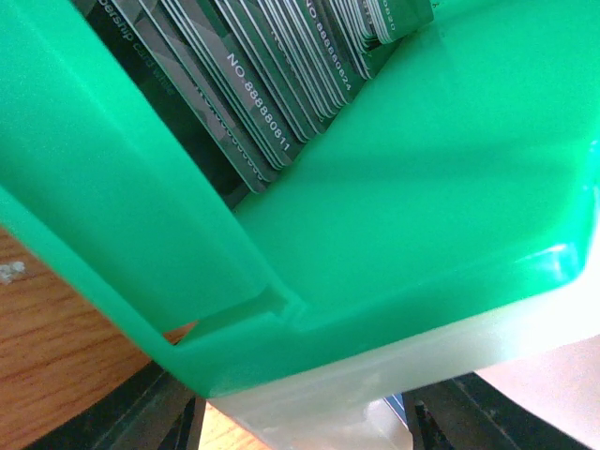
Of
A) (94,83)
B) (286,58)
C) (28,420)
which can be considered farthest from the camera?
(286,58)

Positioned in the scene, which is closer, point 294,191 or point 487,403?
point 487,403

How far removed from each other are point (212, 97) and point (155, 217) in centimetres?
4.6

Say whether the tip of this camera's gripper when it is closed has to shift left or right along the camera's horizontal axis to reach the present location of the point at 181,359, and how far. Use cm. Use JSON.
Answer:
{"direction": "left", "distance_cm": 2.0}

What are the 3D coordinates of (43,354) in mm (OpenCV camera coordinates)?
(-52, 26, 74)

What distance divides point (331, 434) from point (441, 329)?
0.034m

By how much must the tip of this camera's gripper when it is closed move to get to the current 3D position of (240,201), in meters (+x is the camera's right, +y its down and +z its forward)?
(-0.016, -0.041, 0.001)

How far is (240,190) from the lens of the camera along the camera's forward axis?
96mm

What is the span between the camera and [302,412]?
6.4 centimetres

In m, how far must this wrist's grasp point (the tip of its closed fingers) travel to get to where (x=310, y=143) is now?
0.058

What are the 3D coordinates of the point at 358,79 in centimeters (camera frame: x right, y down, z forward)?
(1.8, -4.4, 11.0)

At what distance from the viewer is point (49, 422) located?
0.075 meters

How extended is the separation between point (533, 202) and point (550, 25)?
0.189 feet

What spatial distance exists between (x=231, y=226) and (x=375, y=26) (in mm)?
87

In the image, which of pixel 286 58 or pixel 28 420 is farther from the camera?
pixel 286 58

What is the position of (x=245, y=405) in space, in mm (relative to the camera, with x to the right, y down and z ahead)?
(-9, 31, 64)

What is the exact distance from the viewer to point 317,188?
0.258 feet

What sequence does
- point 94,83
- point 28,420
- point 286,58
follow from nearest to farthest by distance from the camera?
point 94,83, point 28,420, point 286,58

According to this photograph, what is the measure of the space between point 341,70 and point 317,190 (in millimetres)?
46

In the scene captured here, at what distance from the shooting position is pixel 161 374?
71mm

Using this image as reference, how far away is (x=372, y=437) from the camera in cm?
7.3

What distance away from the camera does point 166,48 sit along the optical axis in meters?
0.076

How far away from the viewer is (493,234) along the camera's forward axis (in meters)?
0.047

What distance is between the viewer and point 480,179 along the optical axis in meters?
0.054

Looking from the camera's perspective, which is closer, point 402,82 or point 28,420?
point 28,420

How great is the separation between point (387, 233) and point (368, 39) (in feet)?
0.249
